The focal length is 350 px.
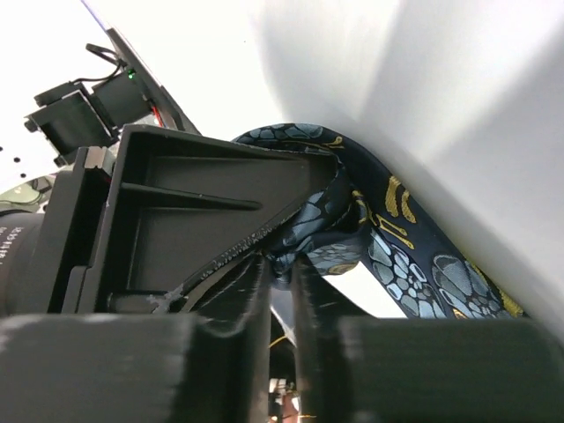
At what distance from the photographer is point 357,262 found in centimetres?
15.6

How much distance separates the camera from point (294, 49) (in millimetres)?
139

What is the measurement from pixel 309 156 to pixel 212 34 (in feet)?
0.386

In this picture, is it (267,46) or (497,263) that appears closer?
(497,263)

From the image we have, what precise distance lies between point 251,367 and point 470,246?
83 mm

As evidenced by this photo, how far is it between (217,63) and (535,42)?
0.640ft

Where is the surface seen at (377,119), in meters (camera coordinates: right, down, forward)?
(0.032, -0.029, 0.118)

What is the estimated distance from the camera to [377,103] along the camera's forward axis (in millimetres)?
114

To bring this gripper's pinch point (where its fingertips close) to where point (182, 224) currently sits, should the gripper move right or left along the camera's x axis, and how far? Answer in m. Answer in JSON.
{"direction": "left", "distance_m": 0.035}

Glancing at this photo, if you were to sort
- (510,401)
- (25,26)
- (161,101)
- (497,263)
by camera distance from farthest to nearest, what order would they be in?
(25,26), (161,101), (497,263), (510,401)

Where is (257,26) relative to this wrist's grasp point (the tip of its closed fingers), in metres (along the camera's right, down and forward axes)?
(-0.010, -0.095, 0.005)

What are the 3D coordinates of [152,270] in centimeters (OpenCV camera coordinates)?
(-4.5, 2.2, 11.8)

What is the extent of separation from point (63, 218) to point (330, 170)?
9.8 cm

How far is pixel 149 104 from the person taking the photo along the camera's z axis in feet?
1.538

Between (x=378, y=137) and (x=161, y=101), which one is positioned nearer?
(x=378, y=137)

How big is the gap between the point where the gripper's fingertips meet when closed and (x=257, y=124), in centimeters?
10.3

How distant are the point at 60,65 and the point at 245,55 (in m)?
0.678

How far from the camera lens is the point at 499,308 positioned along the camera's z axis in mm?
110

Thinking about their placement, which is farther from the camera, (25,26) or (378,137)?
(25,26)

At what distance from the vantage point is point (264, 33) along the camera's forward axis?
0.500 ft

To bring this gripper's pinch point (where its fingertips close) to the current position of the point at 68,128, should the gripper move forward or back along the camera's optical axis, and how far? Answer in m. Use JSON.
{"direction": "forward", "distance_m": 0.265}

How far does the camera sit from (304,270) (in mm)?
114

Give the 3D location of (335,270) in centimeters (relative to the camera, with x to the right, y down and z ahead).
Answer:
(2.4, 3.0, 15.8)

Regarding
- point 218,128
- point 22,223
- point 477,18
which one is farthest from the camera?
point 218,128

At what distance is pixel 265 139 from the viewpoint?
148 mm

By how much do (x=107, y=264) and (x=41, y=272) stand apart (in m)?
0.022

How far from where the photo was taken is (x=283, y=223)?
0.127 metres
